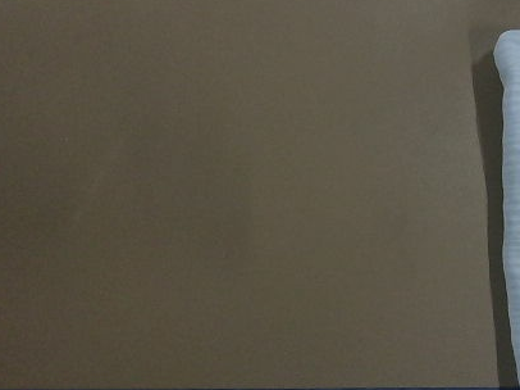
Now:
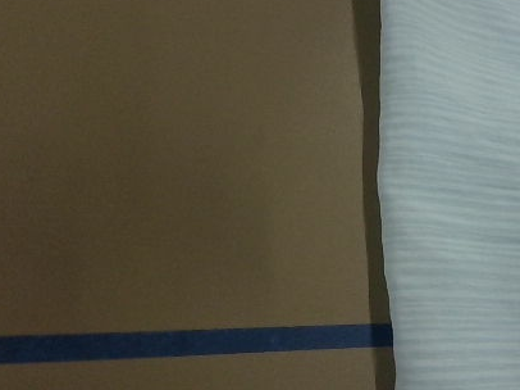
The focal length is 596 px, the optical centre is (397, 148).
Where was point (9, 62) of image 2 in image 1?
[213, 158]
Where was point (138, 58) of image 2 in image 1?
[310, 153]
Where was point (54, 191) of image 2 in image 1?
[250, 268]
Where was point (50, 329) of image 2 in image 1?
[250, 384]
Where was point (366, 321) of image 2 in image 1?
[495, 384]
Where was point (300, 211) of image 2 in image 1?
[441, 286]
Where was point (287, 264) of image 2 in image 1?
[432, 334]
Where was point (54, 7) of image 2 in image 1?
[244, 111]
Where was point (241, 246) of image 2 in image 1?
[395, 317]
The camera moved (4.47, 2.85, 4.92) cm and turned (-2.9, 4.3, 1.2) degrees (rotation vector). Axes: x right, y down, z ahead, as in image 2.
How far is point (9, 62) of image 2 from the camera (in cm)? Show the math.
In image 1: (213, 158)
Lens distortion: small
Corrected for the turn = (213, 158) rotated by (2.9, -4.3, -1.2) degrees = (163, 132)
Shift in x = 163 - 9 = 154 px
Pixels from centre = 163 - 397 = -234 px
Depth = (focal length * move right - pixels from centre * move ahead) / shift = (596 * 4.47 - (-234) * 4.92) / 154 = (2664.12 - (-1151.28)) / 154 = 3815.4 / 154 = 24.8 cm
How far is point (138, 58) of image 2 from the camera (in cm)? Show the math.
In image 1: (310, 153)
Lens distortion: small
Corrected for the turn = (310, 153) rotated by (2.9, -4.3, -1.2) degrees = (263, 125)
Shift in x = 263 - 138 = 125 px
Pixels from centre = 263 - 397 = -134 px
Depth = (focal length * move right - pixels from centre * move ahead) / shift = (596 * 4.47 - (-134) * 4.92) / 125 = (2664.12 - (-659.28)) / 125 = 3323.4 / 125 = 26.6 cm
